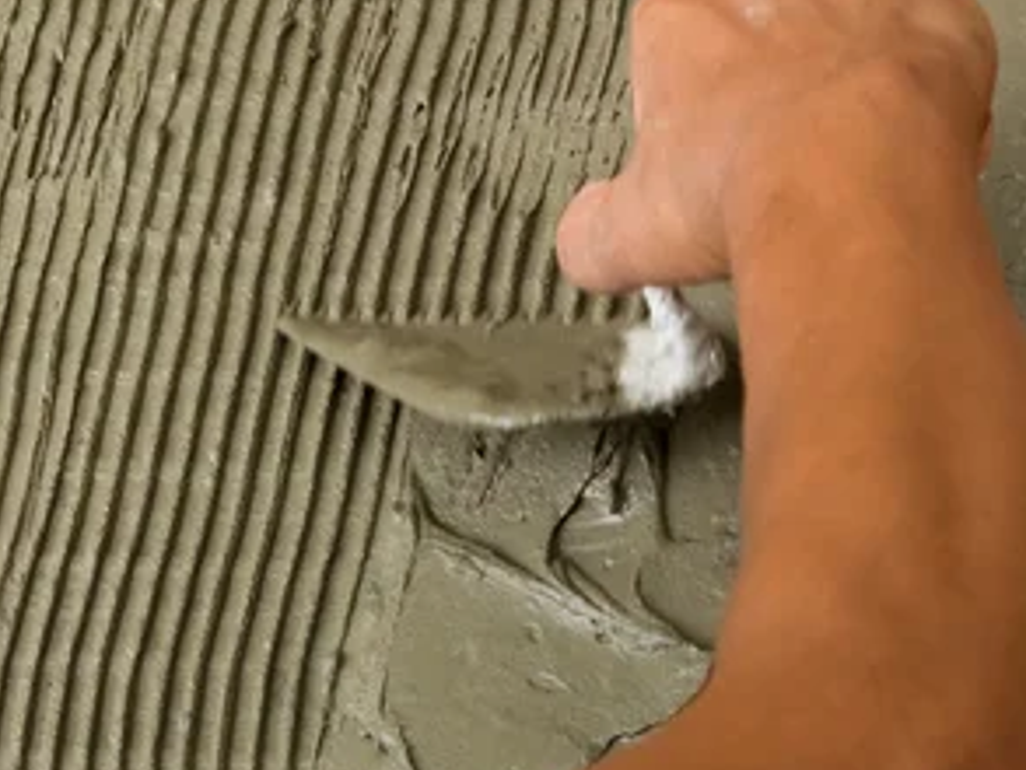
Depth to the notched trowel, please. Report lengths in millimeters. 978 mm
